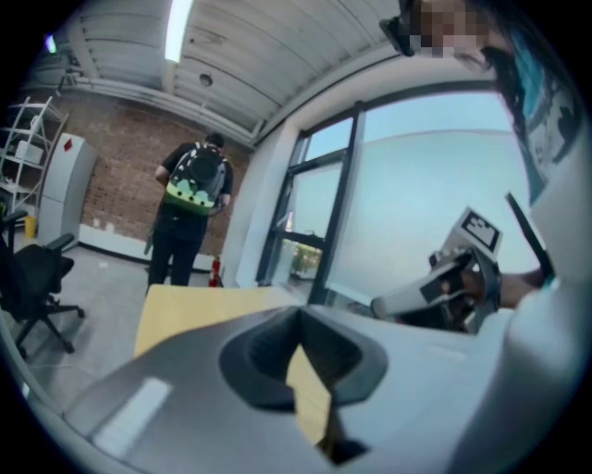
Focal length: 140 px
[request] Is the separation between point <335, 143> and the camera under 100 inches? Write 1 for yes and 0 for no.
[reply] 1
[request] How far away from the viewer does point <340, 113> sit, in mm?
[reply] 1241 millimeters
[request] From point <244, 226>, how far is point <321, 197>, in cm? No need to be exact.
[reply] 98 centimeters
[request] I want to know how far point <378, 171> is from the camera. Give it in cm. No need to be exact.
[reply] 89 centimeters
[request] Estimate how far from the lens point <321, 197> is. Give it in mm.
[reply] 1249 millimeters
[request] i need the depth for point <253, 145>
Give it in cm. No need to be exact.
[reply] 227 centimeters
